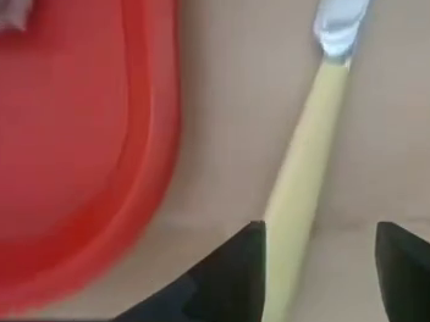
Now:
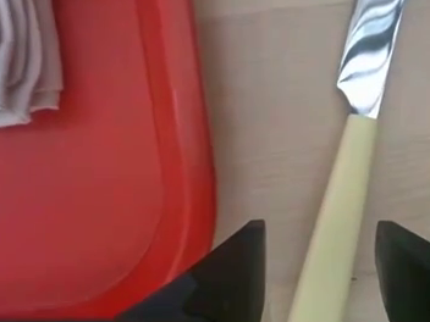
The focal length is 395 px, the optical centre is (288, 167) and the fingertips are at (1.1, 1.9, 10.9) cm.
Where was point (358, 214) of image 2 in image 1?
[323, 166]
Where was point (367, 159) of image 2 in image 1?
[335, 108]
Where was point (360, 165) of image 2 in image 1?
[329, 113]
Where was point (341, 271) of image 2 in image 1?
[304, 225]
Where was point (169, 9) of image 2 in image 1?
out of view
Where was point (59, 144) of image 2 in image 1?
[22, 65]
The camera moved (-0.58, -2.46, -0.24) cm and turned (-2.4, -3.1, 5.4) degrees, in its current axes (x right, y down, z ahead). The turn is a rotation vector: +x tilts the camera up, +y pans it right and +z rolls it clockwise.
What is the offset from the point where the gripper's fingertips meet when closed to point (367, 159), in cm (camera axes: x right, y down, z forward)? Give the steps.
Same point in image 1: (335, 108)
Lens distortion: small
Without the rotation = (335, 108) rotated by (2.4, 3.1, -5.4) degrees = (351, 85)
Shift in y = 85 - 159 = -74 px
Pixels from centre = 85 - 167 = -82 px
Depth = (focal length × move down - pixels from centre × move ahead) / shift = (395 × (-2.46) - (-82) × (-0.24)) / (-74) = (-971.7 - 19.68) / (-74) = -991.38 / (-74) = 13.4 cm
Right of the camera = (x - centre x) × depth / focal length = (367 - 288) × 13.4 / 395 = 2.7 cm
Down from the camera = (y - centre y) × depth / focal length = (159 - 167) × 13.4 / 395 = -0.3 cm
From the fingertips = (right, down, depth) - fingertips = (2.7, -0.3, 13.4) - (1.1, 1.9, 10.9) = (1.6, -2.2, 2.5) cm
Between the fingers? no
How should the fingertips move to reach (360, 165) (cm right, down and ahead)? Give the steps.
Same point in image 1: (329, 113)
Lens distortion: small
Without the rotation = (329, 113) rotated by (2.4, 3.1, -5.4) degrees = (345, 91)
Shift in y = 91 - 165 = -74 px
Pixels from centre = 91 - 167 = -76 px
Depth = (focal length × move down - pixels from centre × move ahead) / shift = (395 × (-2.46) - (-76) × (-0.24)) / (-74) = (-971.7 - 18.24) / (-74) = -989.94 / (-74) = 13.4 cm
Right of the camera = (x - centre x) × depth / focal length = (360 - 288) × 13.4 / 395 = 2.4 cm
Down from the camera = (y - centre y) × depth / focal length = (165 - 167) × 13.4 / 395 = -0.1 cm
From the fingertips = (right, down, depth) - fingertips = (2.4, -0.1, 13.4) - (1.1, 1.9, 10.9) = (1.3, -2.0, 2.5) cm
Between the fingers? no
